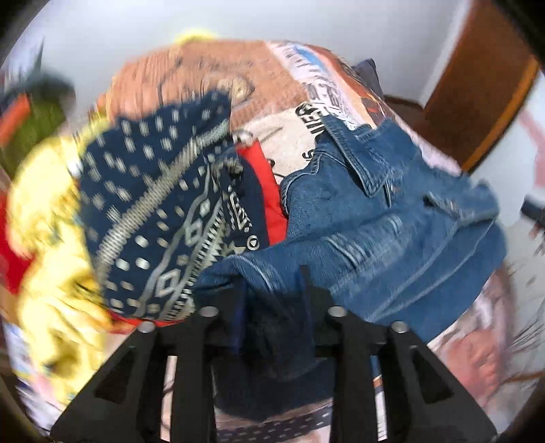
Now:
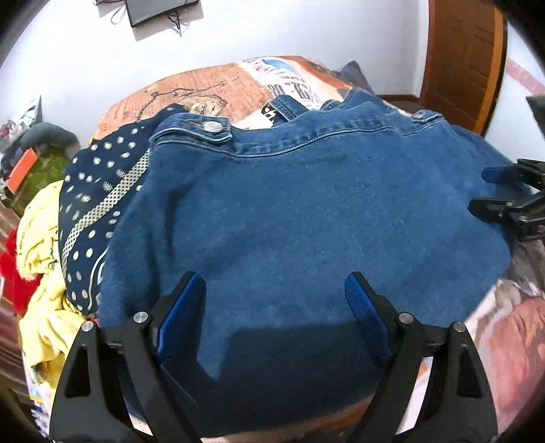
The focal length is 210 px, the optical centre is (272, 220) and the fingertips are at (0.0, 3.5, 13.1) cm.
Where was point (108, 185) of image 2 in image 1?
[149, 179]
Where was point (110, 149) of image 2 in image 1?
[147, 134]
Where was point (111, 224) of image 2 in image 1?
[162, 230]
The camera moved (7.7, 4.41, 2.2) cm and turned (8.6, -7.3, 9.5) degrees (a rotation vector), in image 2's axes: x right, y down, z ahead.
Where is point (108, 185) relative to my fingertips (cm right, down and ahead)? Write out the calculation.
In image 1: (149, 179)
Lens distortion: too large to triangulate
Depth ~ 17.2 cm
Right of the camera ~ -17.7 cm
Down from the camera ~ -3.7 cm
From the fingertips = (right, down, depth) - fingertips = (-17.7, -3.7, 17.2) - (0.0, 3.5, 13.1) = (-17.7, -7.2, 4.1) cm
Between the fingers? no
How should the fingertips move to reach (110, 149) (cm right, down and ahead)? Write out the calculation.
In image 1: (147, 134)
Lens distortion: too large to triangulate
Depth ~ 19.0 cm
Right of the camera ~ -20.1 cm
Down from the camera ~ -8.8 cm
From the fingertips = (right, down, depth) - fingertips = (-20.1, -8.8, 19.0) - (0.0, 3.5, 13.1) = (-20.1, -12.3, 5.9) cm
Between the fingers? no
